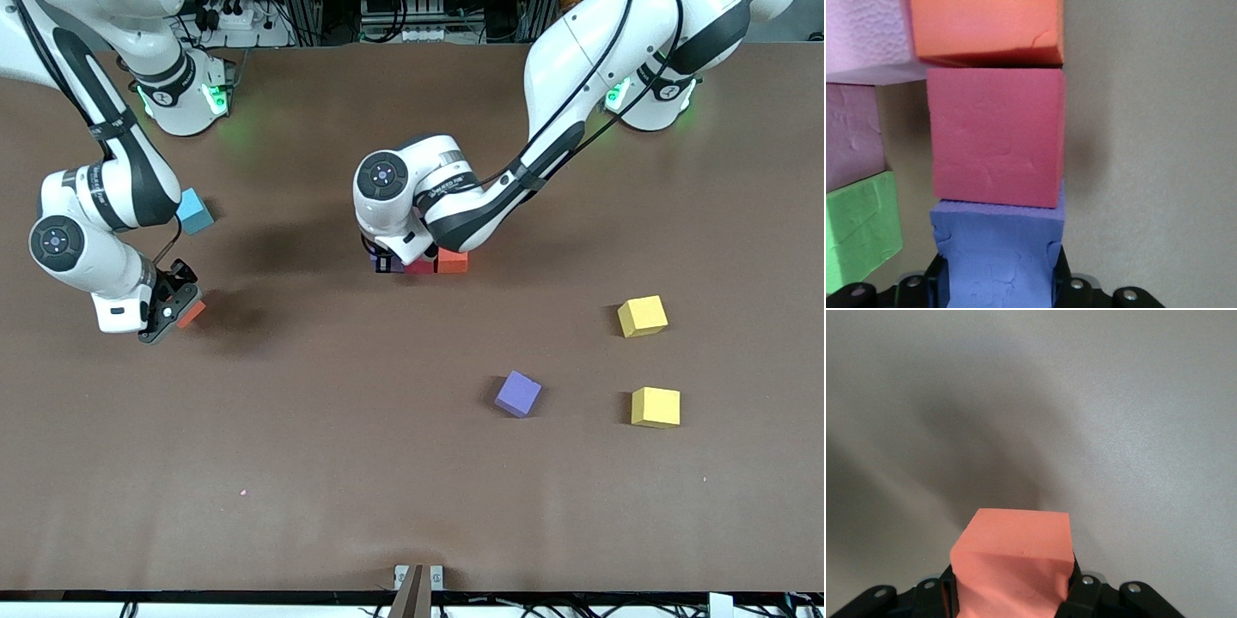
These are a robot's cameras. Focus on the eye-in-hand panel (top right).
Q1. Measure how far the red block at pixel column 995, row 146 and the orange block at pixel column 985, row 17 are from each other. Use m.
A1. My estimate is 0.052 metres.

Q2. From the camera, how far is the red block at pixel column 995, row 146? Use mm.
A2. Around 123 millimetres.

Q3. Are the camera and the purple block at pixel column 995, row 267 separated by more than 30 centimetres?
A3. No.

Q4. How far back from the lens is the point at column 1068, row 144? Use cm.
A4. 18.0 centimetres from the camera.

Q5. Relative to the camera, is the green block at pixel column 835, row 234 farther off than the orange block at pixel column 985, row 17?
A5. Yes.

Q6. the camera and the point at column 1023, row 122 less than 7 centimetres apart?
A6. No.

